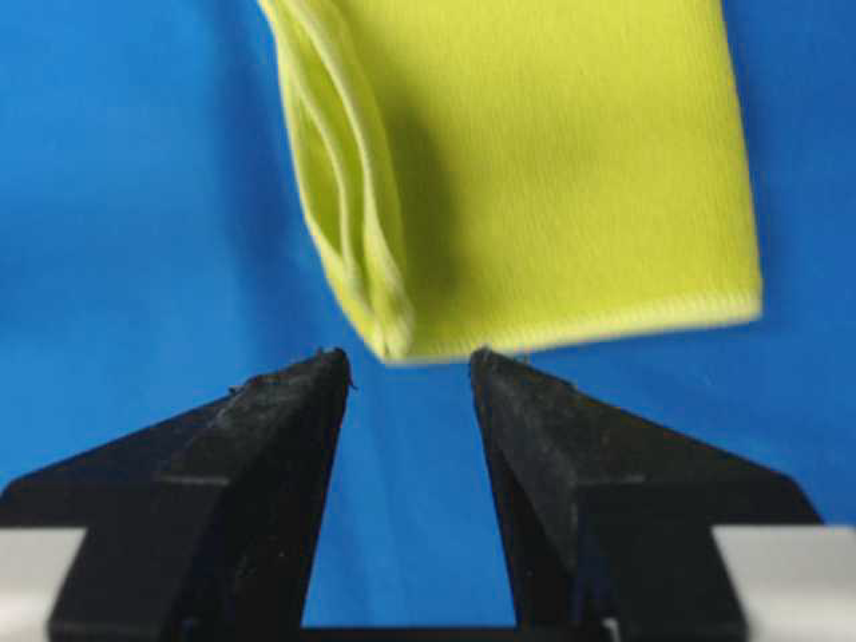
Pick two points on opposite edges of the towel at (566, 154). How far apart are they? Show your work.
Actual size ≈ 14.1 cm
Endpoints: (298, 187), (742, 133)
Size in the image = √((742 - 298)² + (187 - 133)²) = 447 px
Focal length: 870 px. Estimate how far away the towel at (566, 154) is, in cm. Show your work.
Distance from the camera = focal length × actual size / size in the image = 870 × 14.1 / 447 = 27.4 cm
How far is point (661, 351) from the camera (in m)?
0.278
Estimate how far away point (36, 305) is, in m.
0.301
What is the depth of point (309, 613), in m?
0.280
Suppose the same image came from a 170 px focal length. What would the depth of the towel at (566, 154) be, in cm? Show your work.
Distance from the camera = focal length × actual size / size in the image = 170 × 14.1 / 447 = 5.4 cm
